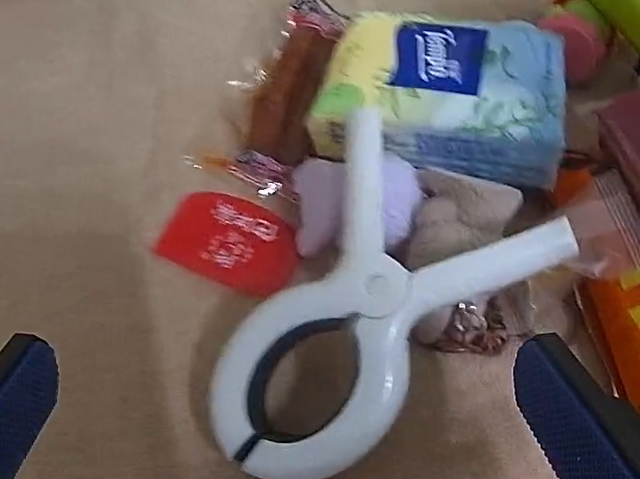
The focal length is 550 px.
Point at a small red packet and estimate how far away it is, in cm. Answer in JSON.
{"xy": [228, 239], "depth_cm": 16.1}
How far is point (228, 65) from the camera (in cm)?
20.9
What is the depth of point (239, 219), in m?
0.165
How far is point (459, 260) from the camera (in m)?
0.121
